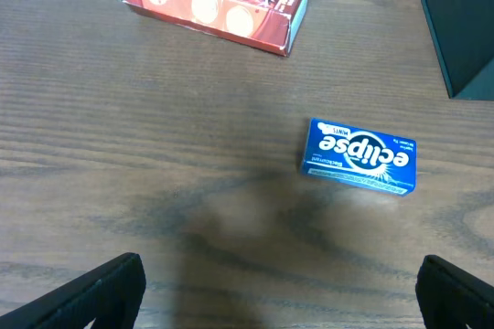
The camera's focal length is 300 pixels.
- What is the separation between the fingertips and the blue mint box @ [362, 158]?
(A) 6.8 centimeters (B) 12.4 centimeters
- (B) 12.4 centimeters
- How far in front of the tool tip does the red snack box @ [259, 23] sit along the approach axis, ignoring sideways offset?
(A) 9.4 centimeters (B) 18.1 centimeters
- (B) 18.1 centimeters
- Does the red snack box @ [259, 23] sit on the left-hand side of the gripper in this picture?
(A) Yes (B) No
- (A) Yes
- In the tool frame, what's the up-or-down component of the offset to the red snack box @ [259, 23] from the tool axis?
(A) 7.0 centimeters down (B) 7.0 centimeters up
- (B) 7.0 centimeters up
